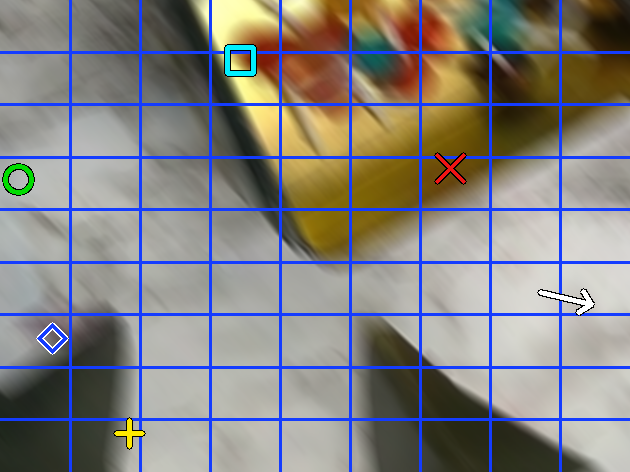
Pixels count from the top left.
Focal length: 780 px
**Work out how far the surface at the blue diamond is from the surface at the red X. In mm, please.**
137

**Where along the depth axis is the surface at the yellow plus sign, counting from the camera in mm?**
265

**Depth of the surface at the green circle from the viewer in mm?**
223

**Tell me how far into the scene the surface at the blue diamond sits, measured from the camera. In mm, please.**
243

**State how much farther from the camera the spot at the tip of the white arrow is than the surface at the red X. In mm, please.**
92

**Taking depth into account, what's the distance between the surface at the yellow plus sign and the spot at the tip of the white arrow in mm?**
197

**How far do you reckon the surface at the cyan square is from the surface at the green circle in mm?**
74

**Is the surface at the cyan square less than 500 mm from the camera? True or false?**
true

